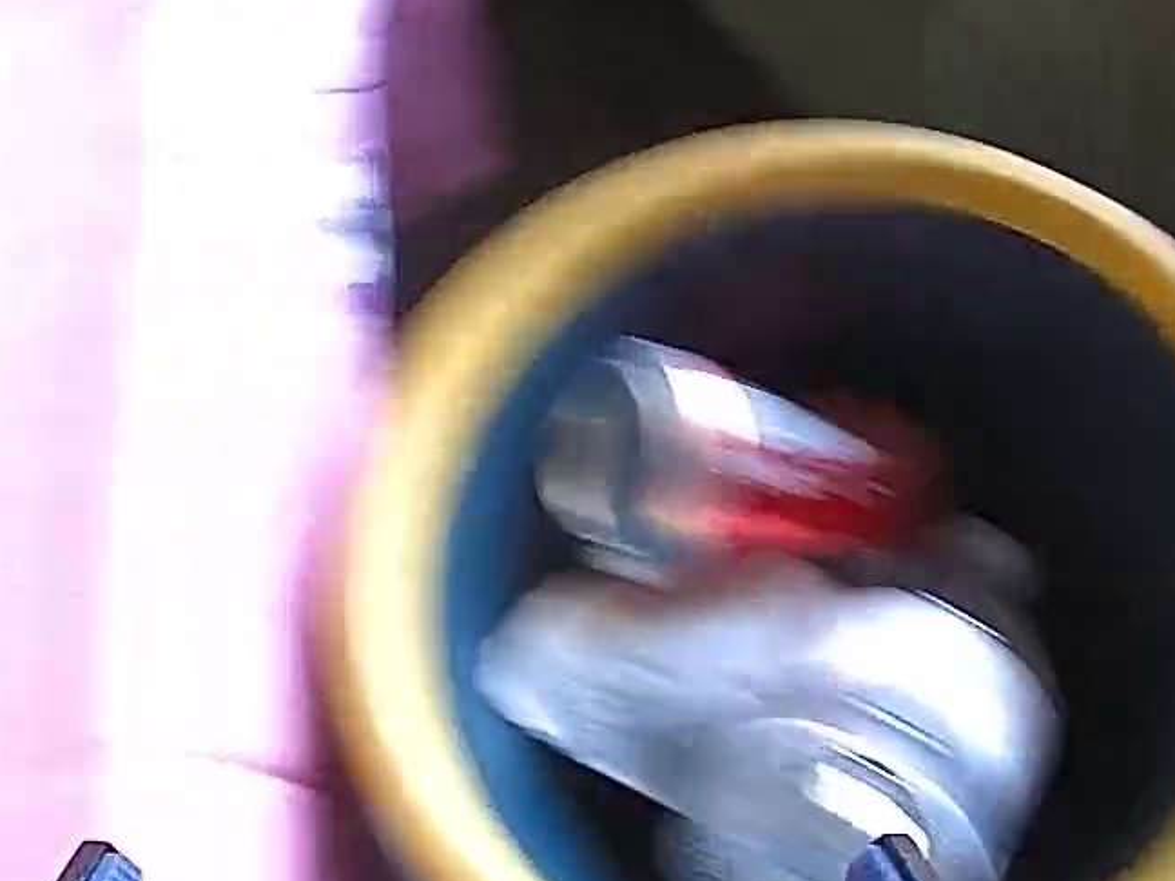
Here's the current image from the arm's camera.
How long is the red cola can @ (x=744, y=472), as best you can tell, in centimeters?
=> 10.3
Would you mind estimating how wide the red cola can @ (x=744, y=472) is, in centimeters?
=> 5.6
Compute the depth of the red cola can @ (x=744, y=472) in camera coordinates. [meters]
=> 0.277
